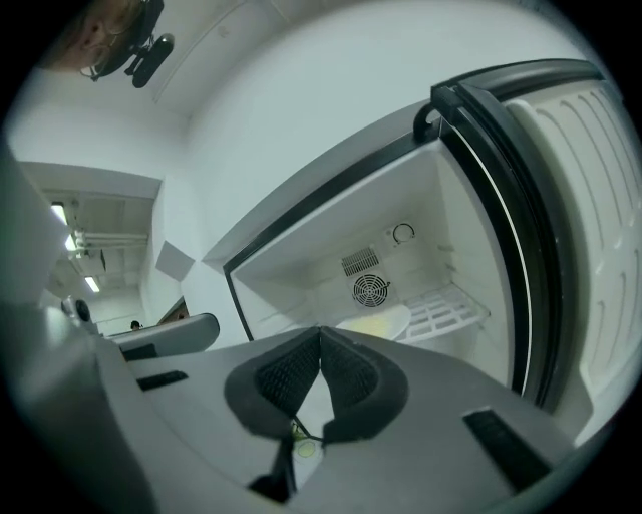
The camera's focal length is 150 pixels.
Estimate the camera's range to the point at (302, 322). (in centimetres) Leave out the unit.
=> 35.8
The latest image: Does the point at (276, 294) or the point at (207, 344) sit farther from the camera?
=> point at (276, 294)
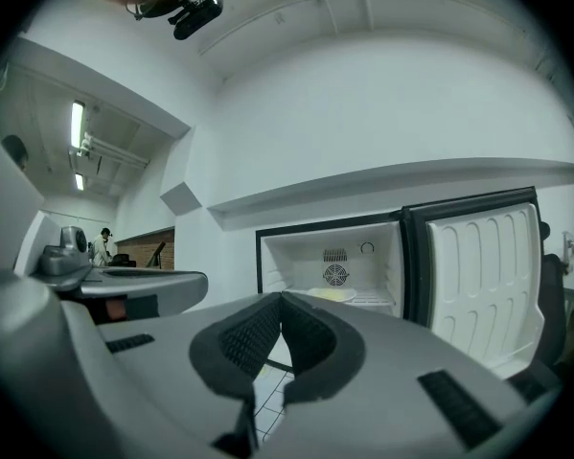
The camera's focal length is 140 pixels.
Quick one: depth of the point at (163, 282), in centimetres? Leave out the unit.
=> 8.0
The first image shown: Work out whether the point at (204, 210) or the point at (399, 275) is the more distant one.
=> point at (204, 210)
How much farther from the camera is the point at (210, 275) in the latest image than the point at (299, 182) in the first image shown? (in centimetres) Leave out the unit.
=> 34.7
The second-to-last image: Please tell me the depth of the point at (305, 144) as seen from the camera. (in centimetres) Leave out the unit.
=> 41.5
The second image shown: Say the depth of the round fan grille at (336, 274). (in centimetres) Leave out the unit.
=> 51.2
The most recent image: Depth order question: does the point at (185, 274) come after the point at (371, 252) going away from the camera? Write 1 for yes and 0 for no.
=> 0
